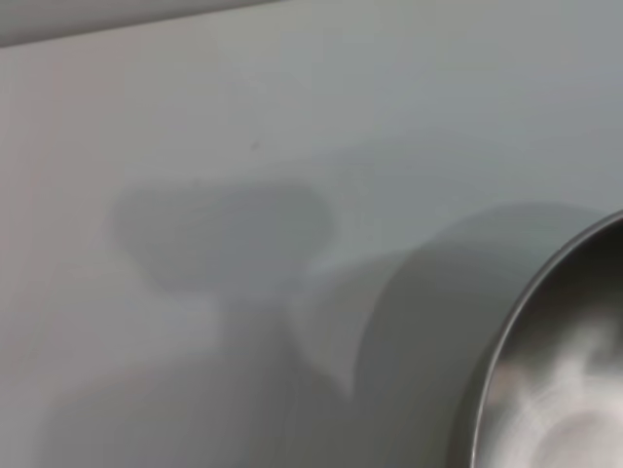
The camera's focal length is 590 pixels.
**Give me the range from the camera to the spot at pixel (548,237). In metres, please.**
Roughly 0.316 m

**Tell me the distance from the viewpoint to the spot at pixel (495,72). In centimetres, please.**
Roughly 35.6 cm

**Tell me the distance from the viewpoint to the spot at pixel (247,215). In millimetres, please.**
Roughly 311 mm

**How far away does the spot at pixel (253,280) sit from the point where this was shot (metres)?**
Roughly 0.299 m

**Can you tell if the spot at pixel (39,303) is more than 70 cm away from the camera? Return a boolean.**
False

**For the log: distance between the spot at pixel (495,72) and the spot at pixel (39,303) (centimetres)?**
Roughly 28.2 cm

